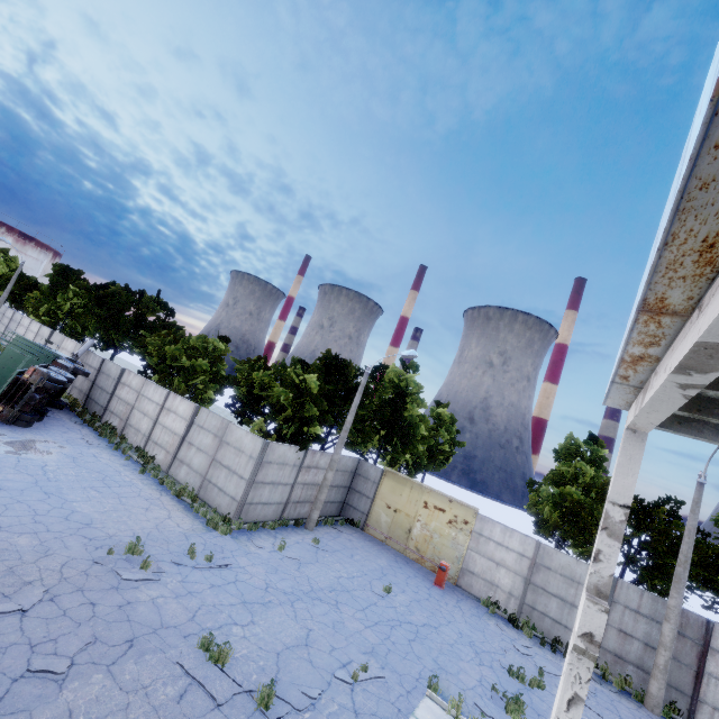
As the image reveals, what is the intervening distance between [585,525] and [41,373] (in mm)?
28314

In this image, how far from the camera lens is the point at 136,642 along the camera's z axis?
7750mm

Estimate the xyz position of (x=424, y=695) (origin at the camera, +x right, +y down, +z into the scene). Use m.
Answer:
(1.70, 8.84, 9.45)

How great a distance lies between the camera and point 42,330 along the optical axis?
107 feet

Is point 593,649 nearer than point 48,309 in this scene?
Yes

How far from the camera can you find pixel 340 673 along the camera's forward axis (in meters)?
9.05

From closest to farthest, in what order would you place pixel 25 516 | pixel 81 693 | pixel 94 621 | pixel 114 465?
pixel 81 693 < pixel 94 621 < pixel 25 516 < pixel 114 465

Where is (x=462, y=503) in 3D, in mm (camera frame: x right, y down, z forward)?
(5500, 7724, 19234)

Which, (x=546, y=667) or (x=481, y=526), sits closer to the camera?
(x=546, y=667)

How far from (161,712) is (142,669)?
1062 mm

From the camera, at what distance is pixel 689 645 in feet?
45.0

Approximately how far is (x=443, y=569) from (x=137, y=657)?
13.5 metres

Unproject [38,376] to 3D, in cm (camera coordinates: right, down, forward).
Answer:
(-1535, 83, 1720)

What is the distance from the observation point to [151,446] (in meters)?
19.8

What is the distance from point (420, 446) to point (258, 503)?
1791 cm

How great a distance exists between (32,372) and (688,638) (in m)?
30.1

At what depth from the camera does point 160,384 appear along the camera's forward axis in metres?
21.5

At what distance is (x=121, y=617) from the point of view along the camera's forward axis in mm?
8258

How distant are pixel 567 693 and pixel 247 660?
6824 millimetres

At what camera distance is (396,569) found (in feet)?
57.1

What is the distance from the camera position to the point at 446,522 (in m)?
19.3

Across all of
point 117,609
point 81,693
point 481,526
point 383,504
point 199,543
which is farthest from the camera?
point 383,504

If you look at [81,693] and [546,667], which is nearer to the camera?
[81,693]
